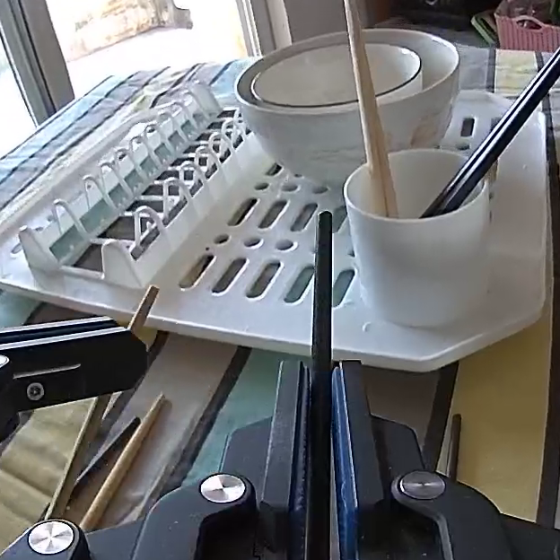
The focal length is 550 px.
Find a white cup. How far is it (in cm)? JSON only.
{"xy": [419, 271], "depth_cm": 24.2}
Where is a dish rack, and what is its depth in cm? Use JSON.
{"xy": [230, 234], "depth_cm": 35.9}
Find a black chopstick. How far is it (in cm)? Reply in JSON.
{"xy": [509, 125], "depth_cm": 23.5}
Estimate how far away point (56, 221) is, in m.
0.366
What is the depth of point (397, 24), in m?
1.616
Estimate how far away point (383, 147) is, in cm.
27.6
